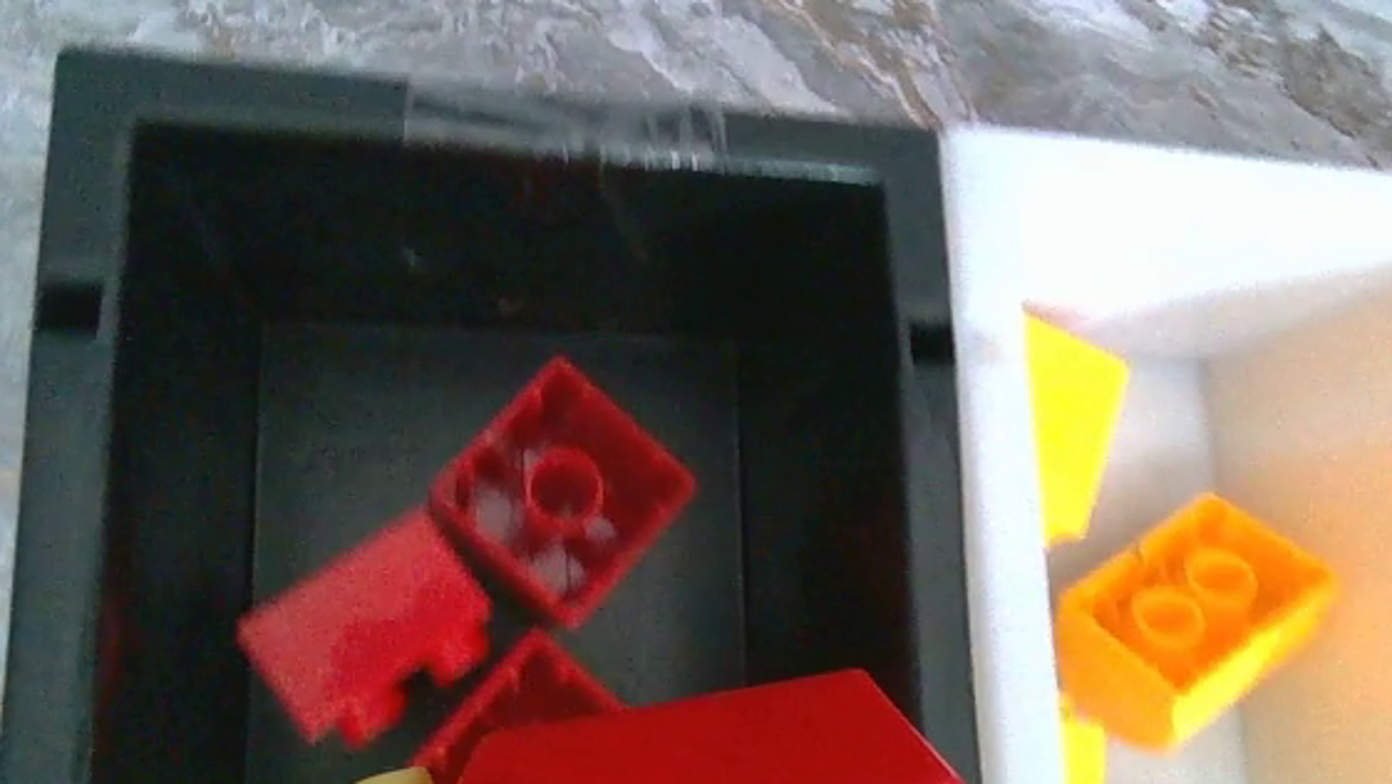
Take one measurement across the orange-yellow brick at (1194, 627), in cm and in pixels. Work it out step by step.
True span: about 3.5 cm
Endpoints: (1132, 550), (1246, 691)
Span in pixels = sqrt((1246 - 1132)^2 + (691 - 550)^2) = 181 px
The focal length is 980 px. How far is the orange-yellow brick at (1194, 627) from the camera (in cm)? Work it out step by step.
Depth = focal length * true span / span in pixels = 980 * 3.5 / 181 = 19.0 cm
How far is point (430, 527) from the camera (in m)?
0.147
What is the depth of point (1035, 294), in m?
0.191
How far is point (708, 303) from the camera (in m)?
0.190
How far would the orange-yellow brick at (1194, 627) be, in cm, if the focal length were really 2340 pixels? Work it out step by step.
Depth = focal length * true span / span in pixels = 2340 * 3.5 / 181 = 45.2 cm
